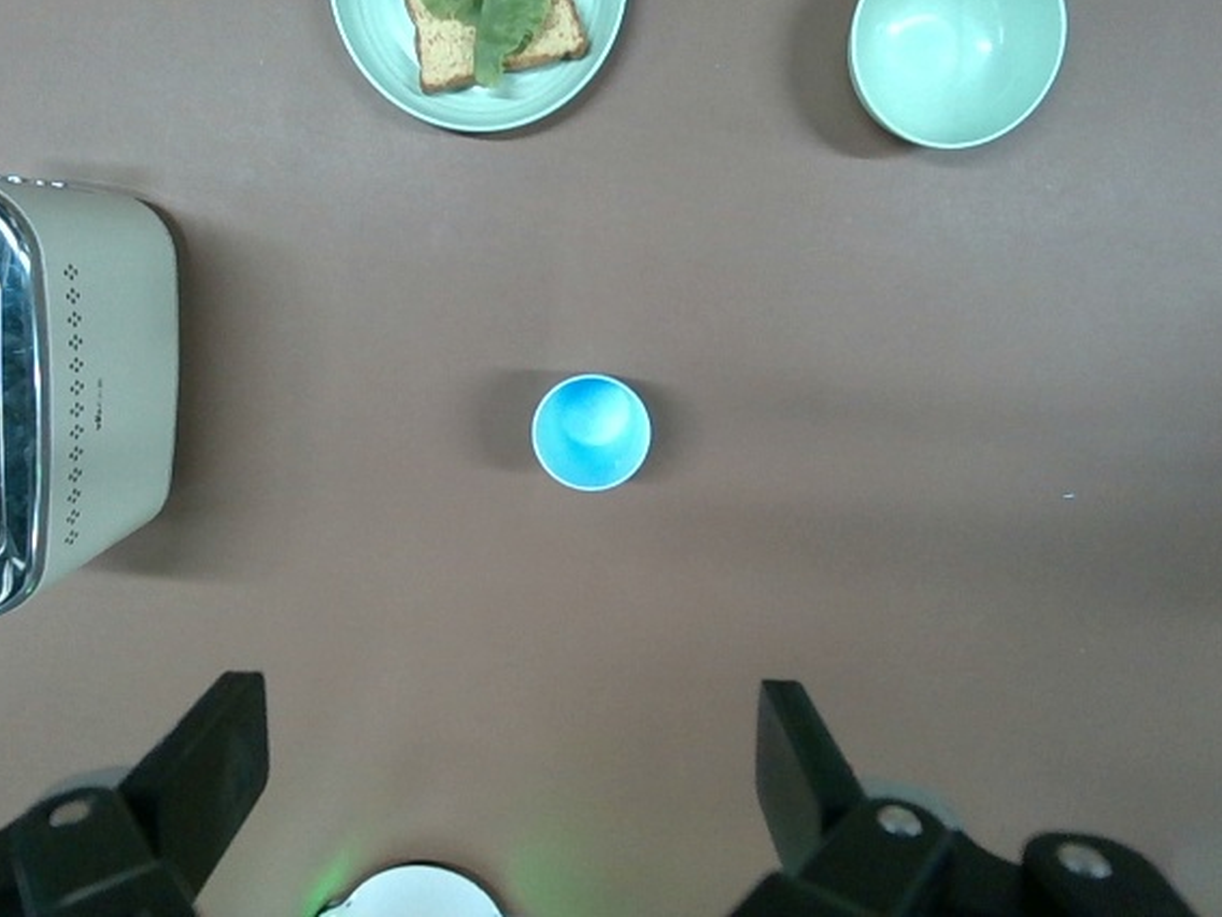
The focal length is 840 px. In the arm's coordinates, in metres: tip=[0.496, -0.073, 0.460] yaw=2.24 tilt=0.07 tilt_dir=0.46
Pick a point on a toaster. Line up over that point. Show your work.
Toaster: pixel (22, 291)
Going straight down, the gripper lands at: (561, 399)
Offset right in the image: about -0.283 m
Offset up in the image: about 0.086 m
Image right, in the arm's axes = (cos(yaw), sin(yaw)) = (cos(2.24), sin(2.24)) = (-0.620, 0.784)
Image up, in the arm's axes = (-sin(yaw), cos(yaw)) = (-0.784, -0.620)
Move = offset right * image right + offset up * image up = -0.283 * (-0.620, 0.784) + 0.086 * (-0.784, -0.620) = (0.108, -0.275) m
Goal = tip + move = (0.496, -0.073) + (0.108, -0.275) = (0.604, -0.348) m
Length of the move = sqrt(0.108^2 + (-0.275)^2) = 0.295 m
Already lined up (within 0.02 m)? 0.295 >= 0.02, so no
